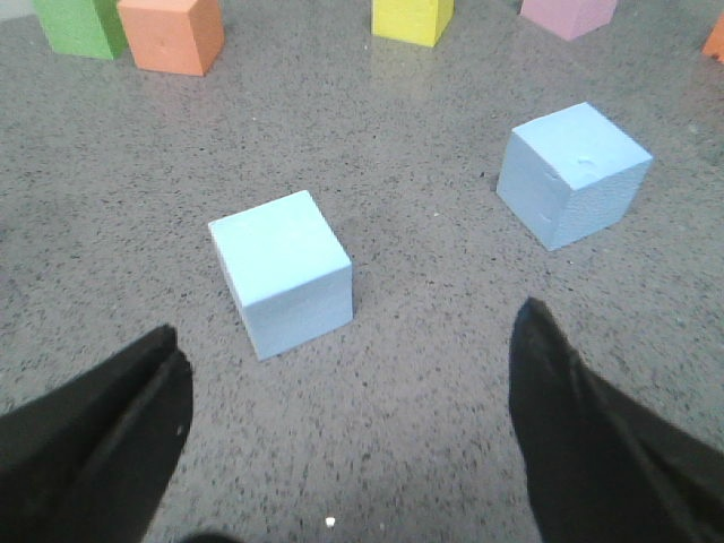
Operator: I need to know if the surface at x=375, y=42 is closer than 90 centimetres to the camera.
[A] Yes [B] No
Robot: A
